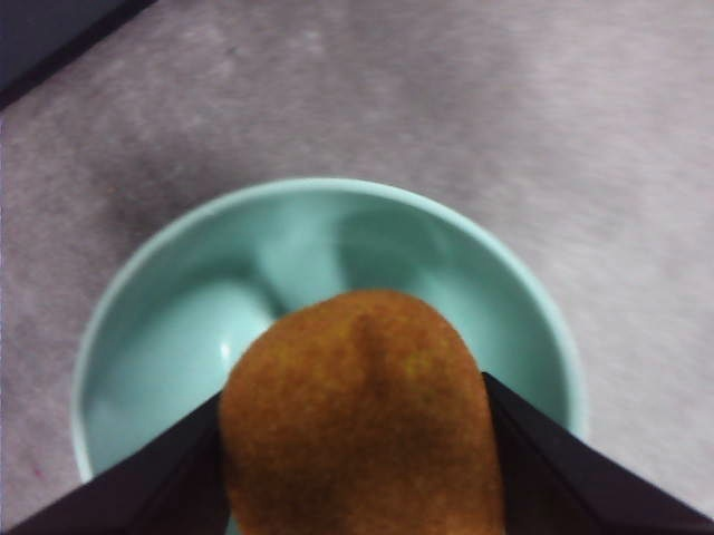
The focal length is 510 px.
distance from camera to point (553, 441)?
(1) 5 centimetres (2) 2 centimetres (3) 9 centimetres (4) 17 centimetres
3
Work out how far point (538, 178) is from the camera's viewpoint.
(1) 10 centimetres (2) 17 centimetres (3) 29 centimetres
2
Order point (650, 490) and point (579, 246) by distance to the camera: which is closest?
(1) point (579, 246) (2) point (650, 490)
2
